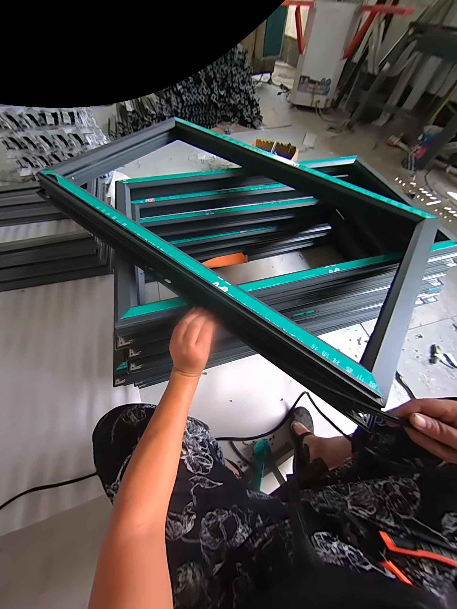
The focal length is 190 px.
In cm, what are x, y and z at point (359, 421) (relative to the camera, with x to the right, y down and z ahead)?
(21.3, 19.0, 31.4)

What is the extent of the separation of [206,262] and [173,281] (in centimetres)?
61.0

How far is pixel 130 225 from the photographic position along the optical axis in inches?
16.87

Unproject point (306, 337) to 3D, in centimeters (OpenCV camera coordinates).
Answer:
(12.7, 5.4, 31.3)

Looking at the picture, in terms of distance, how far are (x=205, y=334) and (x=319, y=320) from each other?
405 millimetres

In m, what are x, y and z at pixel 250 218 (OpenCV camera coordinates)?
(0.099, -0.386, 0.861)

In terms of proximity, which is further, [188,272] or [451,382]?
[451,382]

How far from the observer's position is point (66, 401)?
0.775m

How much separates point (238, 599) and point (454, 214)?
2.465 m

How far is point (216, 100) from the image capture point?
1.901 meters

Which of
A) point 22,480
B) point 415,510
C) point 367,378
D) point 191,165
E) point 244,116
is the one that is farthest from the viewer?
point 244,116

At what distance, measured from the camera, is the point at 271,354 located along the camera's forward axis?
343 millimetres

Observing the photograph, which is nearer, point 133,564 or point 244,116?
point 133,564

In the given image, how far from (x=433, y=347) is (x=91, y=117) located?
2417 mm

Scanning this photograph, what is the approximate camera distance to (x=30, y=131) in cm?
109.3

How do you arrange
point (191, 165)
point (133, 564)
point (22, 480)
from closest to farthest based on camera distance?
1. point (133, 564)
2. point (22, 480)
3. point (191, 165)

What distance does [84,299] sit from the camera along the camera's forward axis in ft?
3.317

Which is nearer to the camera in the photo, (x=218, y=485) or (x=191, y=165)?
(x=218, y=485)

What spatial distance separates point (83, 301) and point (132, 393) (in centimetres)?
57.0

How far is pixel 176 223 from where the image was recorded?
0.783m

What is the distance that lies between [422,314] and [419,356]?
0.874ft

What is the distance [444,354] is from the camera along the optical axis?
36.18 inches

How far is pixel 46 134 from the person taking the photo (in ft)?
3.678
